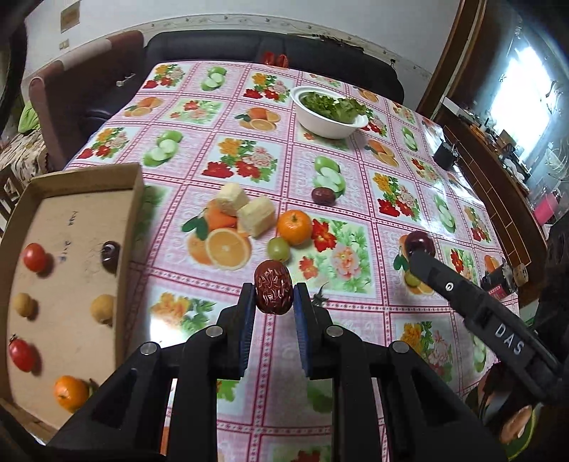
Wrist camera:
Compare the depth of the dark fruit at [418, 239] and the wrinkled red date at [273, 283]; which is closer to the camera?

The wrinkled red date

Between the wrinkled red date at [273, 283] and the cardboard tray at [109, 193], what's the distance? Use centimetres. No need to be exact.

24 cm

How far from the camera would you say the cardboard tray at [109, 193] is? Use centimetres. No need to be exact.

22 cm

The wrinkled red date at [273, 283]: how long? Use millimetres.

31 mm

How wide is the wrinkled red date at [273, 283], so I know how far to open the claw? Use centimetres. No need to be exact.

2 cm

